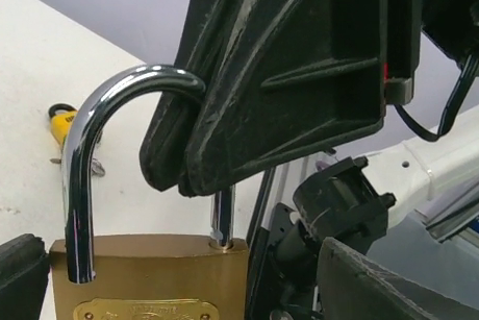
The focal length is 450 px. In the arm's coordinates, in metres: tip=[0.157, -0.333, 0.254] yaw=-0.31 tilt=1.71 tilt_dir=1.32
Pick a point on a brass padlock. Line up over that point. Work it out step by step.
Brass padlock: at (149, 289)
Where the gripper would land: (179, 244)
Error right in the image ≈ -0.007 m
Error up in the image ≈ -0.019 m
Image right, in the arm's axes = (cos(yaw), sin(yaw)) = (cos(-0.31), sin(-0.31)) = (0.952, -0.305)
Image up, in the arm's axes = (-sin(yaw), cos(yaw)) = (0.305, 0.952)
Move = error right × image right + error up × image up = -0.007 × (0.952, -0.305) + (-0.019) × (0.305, 0.952) = (-0.012, -0.016) m
New position = tip + move = (0.157, -0.333) + (-0.012, -0.016) = (0.145, -0.349) m
Length of the move = √((-0.012)² + (-0.016)²) = 0.02000 m
Lined up to begin with (within 0.02 m)? 0.02000 ≥ 0.02, so no
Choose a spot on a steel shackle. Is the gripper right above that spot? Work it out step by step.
Steel shackle: at (146, 78)
Where the gripper would land: (179, 244)
Error right in the image ≈ -0.031 m
Error up in the image ≈ 0.008 m
Image right, in the arm's axes = (cos(yaw), sin(yaw)) = (cos(-0.31), sin(-0.31)) = (0.952, -0.305)
Image up, in the arm's axes = (-sin(yaw), cos(yaw)) = (0.305, 0.952)
Move = error right × image right + error up × image up = -0.031 × (0.952, -0.305) + 0.008 × (0.305, 0.952) = (-0.027, 0.017) m
New position = tip + move = (0.157, -0.333) + (-0.027, 0.017) = (0.130, -0.316) m
Length of the move = √((-0.027)² + 0.017²) = 0.032 m
Lined up (within 0.02 m)? 0.032 ≥ 0.02, so no
